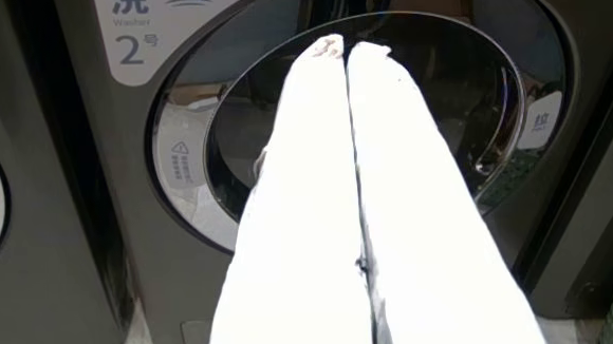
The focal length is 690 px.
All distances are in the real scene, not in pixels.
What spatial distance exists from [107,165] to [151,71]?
0.643 ft

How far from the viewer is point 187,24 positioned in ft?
2.332

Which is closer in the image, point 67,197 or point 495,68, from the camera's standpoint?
point 495,68

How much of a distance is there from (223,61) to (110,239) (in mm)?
500

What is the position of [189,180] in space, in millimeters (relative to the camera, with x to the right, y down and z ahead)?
(-153, 10, 905)

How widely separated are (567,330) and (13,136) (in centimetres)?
108.2

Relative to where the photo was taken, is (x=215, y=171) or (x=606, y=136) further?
(x=606, y=136)

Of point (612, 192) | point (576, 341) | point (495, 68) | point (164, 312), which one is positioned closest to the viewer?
point (495, 68)

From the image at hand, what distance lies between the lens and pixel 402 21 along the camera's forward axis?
765 millimetres

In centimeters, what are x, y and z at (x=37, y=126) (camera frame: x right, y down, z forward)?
(-33.1, -5.7, 83.9)

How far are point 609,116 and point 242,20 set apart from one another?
58.0 cm

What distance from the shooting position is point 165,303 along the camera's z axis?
45.82 inches

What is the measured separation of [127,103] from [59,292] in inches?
17.65

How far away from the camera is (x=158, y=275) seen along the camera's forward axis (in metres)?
1.100

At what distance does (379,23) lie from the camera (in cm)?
76.1

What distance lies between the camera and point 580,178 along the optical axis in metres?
1.103

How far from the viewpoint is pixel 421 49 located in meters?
0.809

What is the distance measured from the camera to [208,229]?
38.93 inches

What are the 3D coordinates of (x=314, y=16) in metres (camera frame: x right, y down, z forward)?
(0.008, -0.167, 0.730)

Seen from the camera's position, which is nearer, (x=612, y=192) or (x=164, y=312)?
(x=612, y=192)

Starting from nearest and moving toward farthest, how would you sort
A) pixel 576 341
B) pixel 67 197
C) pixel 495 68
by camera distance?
1. pixel 495 68
2. pixel 67 197
3. pixel 576 341

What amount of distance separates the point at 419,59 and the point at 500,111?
0.546 feet

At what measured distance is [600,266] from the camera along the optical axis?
1.243 m
